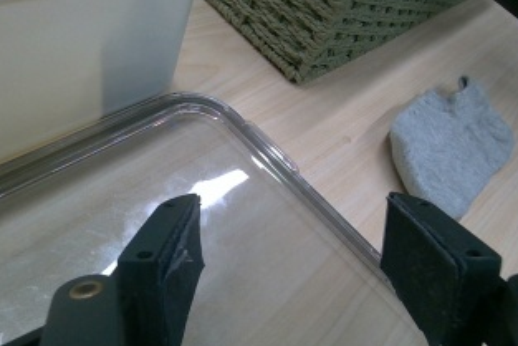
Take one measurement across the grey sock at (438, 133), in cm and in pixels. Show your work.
True size: about 7.7 cm
Endpoints: (410, 106), (488, 183)
Size in pixels = sqrt((488 - 410)^2 + (183 - 106)^2) = 110 px
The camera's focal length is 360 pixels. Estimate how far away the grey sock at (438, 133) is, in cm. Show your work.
Distance = focal length * true size / size in pixels = 360 * 7.7 / 110 = 25.2 cm
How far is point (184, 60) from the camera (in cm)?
21.9
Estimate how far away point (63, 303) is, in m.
0.064
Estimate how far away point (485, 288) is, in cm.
7.0
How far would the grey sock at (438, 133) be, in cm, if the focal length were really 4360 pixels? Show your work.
Distance = focal length * true size / size in pixels = 4360 * 7.7 / 110 = 305.2 cm
